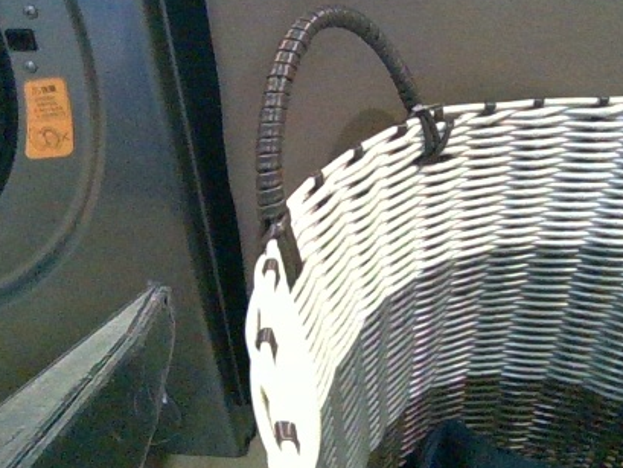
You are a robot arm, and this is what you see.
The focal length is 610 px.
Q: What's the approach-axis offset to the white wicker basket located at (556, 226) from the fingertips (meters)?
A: 0.243 meters.
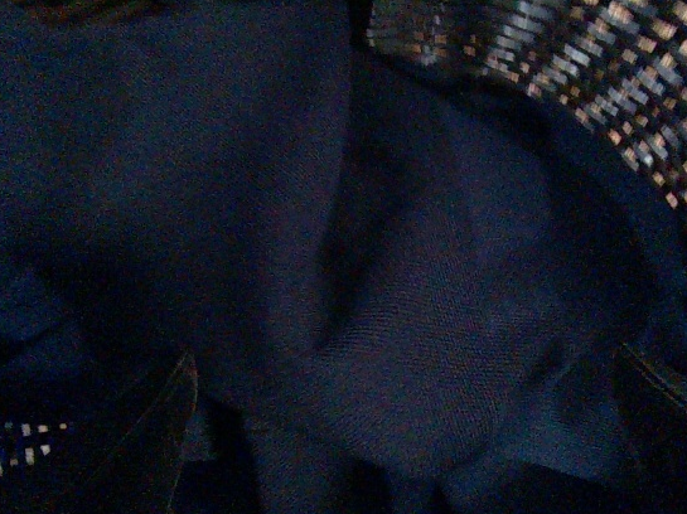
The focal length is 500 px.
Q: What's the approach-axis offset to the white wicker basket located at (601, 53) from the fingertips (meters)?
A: 0.147 meters.
